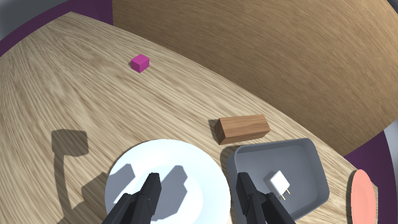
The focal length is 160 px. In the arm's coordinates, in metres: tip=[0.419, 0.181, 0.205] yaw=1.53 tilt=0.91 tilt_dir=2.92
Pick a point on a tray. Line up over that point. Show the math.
Tray: pixel (292, 165)
Going straight down, the gripper lands at: (184, 193)
Offset right in the image ≈ 0.248 m
Offset up in the image ≈ 0.050 m
Image right, in the arm's axes = (cos(yaw), sin(yaw)) = (cos(1.53), sin(1.53)) = (0.041, 0.999)
Image up, in the arm's axes = (-sin(yaw), cos(yaw)) = (-0.999, 0.041)
Move = offset right * image right + offset up * image up = 0.248 * (0.041, 0.999) + 0.050 * (-0.999, 0.041) = (-0.040, 0.250) m
Goal = tip + move = (0.419, 0.181) + (-0.040, 0.250) = (0.379, 0.431) m
Length of the move = sqrt((-0.040)^2 + 0.250^2) = 0.253 m
Lined up before the move (within 0.02 m)? 0.253 >= 0.02, so no
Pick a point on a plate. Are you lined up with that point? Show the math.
Plate: pixel (181, 182)
Going straight down, the gripper lands at: (184, 193)
Offset right in the image ≈ -0.005 m
Offset up in the image ≈ 0.019 m
Image right, in the arm's axes = (cos(yaw), sin(yaw)) = (cos(1.53), sin(1.53)) = (0.041, 0.999)
Image up, in the arm's axes = (-sin(yaw), cos(yaw)) = (-0.999, 0.041)
Move = offset right * image right + offset up * image up = -0.005 * (0.041, 0.999) + 0.019 * (-0.999, 0.041) = (-0.019, -0.004) m
Goal = tip + move = (0.419, 0.181) + (-0.019, -0.004) = (0.400, 0.177) m
Length of the move = sqrt((-0.019)^2 + (-0.004)^2) = 0.019 m
Lined up (within 0.02 m)? 0.019 < 0.02, so yes
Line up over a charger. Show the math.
Charger: pixel (278, 184)
Going straight down, the gripper lands at: (184, 193)
Offset right in the image ≈ 0.176 m
Offset up in the image ≈ 0.008 m
Image right, in the arm's axes = (cos(yaw), sin(yaw)) = (cos(1.53), sin(1.53)) = (0.041, 0.999)
Image up, in the arm's axes = (-sin(yaw), cos(yaw)) = (-0.999, 0.041)
Move = offset right * image right + offset up * image up = 0.176 * (0.041, 0.999) + 0.008 * (-0.999, 0.041) = (-0.001, 0.176) m
Goal = tip + move = (0.419, 0.181) + (-0.001, 0.176) = (0.418, 0.357) m
Length of the move = sqrt((-0.001)^2 + 0.176^2) = 0.176 m
Lined up before the move (within 0.02 m)? 0.176 >= 0.02, so no
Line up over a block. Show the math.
Block: pixel (240, 129)
Going straight down, the gripper lands at: (184, 193)
Offset right in the image ≈ 0.100 m
Offset up in the image ≈ 0.116 m
Image right, in the arm's axes = (cos(yaw), sin(yaw)) = (cos(1.53), sin(1.53)) = (0.041, 0.999)
Image up, in the arm's axes = (-sin(yaw), cos(yaw)) = (-0.999, 0.041)
Move = offset right * image right + offset up * image up = 0.100 * (0.041, 0.999) + 0.116 * (-0.999, 0.041) = (-0.112, 0.105) m
Goal = tip + move = (0.419, 0.181) + (-0.112, 0.105) = (0.307, 0.286) m
Length of the move = sqrt((-0.112)^2 + 0.105^2) = 0.154 m
Lined up before the move (within 0.02 m)? 0.154 >= 0.02, so no
